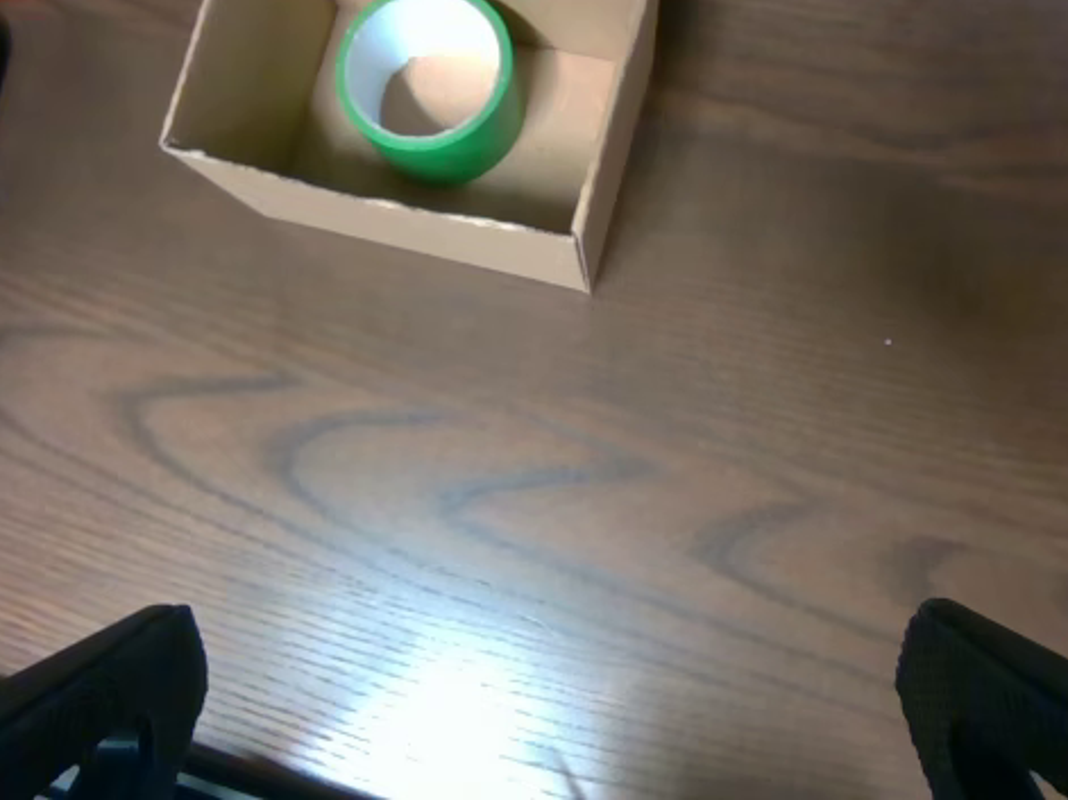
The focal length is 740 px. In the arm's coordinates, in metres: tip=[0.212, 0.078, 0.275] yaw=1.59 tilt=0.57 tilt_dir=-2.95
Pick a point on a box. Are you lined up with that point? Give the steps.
Box: pixel (259, 128)
Going straight down, the gripper lands at: (607, 530)
Offset right in the image ~ -0.179 m
Offset up in the image ~ 0.203 m
Image right, in the arm's axes = (cos(yaw), sin(yaw)) = (cos(1.59), sin(1.59)) = (-0.019, 1.000)
Image up, in the arm's axes = (-sin(yaw), cos(yaw)) = (-1.000, -0.019)
Move = offset right * image right + offset up * image up = -0.179 * (-0.019, 1.000) + 0.203 * (-1.000, -0.019) = (-0.200, -0.183) m
Target = tip + move = (0.212, 0.078) + (-0.200, -0.183) = (0.012, -0.105) m
Length of the move = sqrt((-0.200)**2 + (-0.183)**2) = 0.271 m
Lined up (within 0.02 m)? 0.271 >= 0.02, so no
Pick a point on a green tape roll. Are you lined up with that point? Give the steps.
Green tape roll: pixel (454, 26)
Going straight down, the gripper lands at: (607, 530)
Offset right in the image ~ -0.081 m
Offset up in the image ~ 0.266 m
Image right, in the arm's axes = (cos(yaw), sin(yaw)) = (cos(1.59), sin(1.59)) = (-0.019, 1.000)
Image up, in the arm's axes = (-sin(yaw), cos(yaw)) = (-1.000, -0.019)
Move = offset right * image right + offset up * image up = -0.081 * (-0.019, 1.000) + 0.266 * (-1.000, -0.019) = (-0.264, -0.086) m
Target = tip + move = (0.212, 0.078) + (-0.264, -0.086) = (-0.052, -0.008) m
Length of the move = sqrt((-0.264)**2 + (-0.086)**2) = 0.278 m
Lined up (within 0.02 m)? 0.278 >= 0.02, so no
